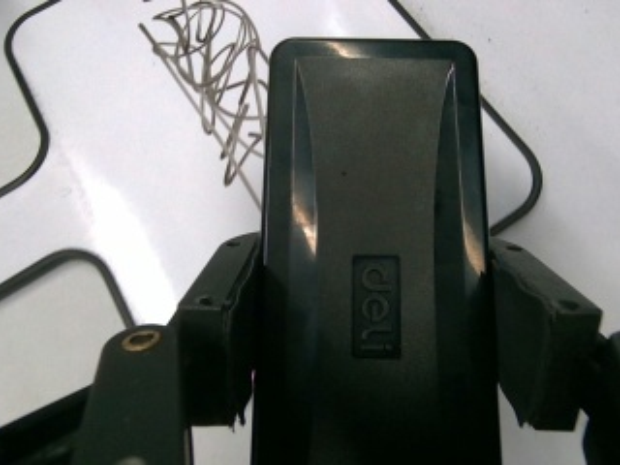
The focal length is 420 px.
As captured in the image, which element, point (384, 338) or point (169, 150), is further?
point (169, 150)

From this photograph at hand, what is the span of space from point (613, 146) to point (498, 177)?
0.156 ft

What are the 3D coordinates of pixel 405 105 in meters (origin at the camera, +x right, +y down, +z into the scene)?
(0.019, -0.025, 0.081)

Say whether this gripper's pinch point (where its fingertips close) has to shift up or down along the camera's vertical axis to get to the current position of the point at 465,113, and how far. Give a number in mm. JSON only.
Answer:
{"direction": "up", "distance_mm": 30}

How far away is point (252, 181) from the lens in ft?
0.546

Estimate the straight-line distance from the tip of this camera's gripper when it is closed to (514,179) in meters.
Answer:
0.081

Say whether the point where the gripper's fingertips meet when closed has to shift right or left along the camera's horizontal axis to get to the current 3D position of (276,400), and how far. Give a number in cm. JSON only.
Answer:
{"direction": "left", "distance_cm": 1.9}

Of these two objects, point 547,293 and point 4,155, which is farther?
point 4,155

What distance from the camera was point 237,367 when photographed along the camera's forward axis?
6.8cm

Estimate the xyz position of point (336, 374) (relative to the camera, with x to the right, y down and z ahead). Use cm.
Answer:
(0.5, 2.4, 7.2)

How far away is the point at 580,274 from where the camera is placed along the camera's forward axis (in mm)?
145

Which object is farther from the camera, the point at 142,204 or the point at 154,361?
the point at 142,204

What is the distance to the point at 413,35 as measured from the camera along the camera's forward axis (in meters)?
0.177

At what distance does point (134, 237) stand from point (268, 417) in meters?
0.115

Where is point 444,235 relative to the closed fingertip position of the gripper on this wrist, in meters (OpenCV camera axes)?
(0.012, -0.006, -0.036)

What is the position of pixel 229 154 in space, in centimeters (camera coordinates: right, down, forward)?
(-3.2, -3.2, 17.1)

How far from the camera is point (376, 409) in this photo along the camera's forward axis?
0.071 meters

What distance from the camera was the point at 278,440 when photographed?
0.237ft

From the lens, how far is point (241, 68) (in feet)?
0.598

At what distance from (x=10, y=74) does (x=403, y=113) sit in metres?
0.205

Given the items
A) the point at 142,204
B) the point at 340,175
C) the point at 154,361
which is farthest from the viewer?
the point at 142,204

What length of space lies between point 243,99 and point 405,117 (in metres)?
0.113

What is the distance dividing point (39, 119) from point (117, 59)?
0.141ft

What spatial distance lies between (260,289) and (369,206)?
2.5 centimetres

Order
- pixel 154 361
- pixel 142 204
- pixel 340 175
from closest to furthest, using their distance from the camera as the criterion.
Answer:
pixel 154 361, pixel 340 175, pixel 142 204

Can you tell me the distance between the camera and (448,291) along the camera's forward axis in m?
0.074

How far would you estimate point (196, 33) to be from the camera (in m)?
0.191
